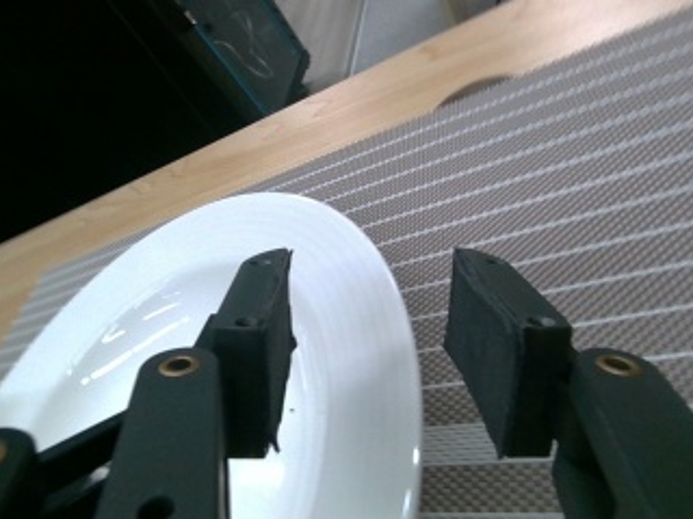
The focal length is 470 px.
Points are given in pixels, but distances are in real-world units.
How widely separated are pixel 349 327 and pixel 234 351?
0.060 meters

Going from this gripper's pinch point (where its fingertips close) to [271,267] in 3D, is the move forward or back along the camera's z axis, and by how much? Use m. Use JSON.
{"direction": "back", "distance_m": 0.018}

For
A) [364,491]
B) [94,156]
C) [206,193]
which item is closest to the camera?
[364,491]

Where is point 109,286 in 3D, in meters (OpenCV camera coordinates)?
(-0.112, 0.013, 0.218)

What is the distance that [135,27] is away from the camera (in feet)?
3.727

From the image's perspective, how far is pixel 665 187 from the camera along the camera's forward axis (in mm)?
144

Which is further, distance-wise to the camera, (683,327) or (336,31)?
(336,31)

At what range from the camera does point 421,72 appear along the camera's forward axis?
0.254 metres

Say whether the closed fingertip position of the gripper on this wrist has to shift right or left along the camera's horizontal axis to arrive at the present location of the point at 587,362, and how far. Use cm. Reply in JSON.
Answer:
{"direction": "right", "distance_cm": 3.0}

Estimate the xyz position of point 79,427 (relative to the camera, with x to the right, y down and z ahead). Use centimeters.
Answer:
(-11.6, 7.3, 19.9)

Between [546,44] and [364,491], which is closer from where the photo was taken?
[364,491]

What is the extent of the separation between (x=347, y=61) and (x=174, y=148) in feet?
2.419

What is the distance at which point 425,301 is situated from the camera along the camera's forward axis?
0.165 metres

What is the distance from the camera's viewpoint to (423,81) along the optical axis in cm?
24.7

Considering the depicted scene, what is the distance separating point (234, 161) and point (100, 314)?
0.452 ft

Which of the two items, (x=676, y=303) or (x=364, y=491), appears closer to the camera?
(x=364, y=491)

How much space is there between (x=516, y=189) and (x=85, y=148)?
1.355 metres

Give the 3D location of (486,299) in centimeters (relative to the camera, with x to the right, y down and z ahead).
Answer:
(2.4, 0.7, 8.3)

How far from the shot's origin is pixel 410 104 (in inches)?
9.47

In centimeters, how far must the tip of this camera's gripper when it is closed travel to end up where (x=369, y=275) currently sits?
2.0

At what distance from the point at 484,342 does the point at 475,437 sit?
2.24 inches

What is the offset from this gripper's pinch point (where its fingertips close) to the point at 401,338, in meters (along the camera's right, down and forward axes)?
(0.008, 0.013, 0.002)

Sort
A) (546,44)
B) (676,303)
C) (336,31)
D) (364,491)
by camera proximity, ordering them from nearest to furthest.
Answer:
(364,491)
(676,303)
(546,44)
(336,31)

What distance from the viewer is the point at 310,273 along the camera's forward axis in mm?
153

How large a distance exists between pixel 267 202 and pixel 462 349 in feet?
0.363

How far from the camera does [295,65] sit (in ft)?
5.831

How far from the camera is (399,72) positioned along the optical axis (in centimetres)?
26.5
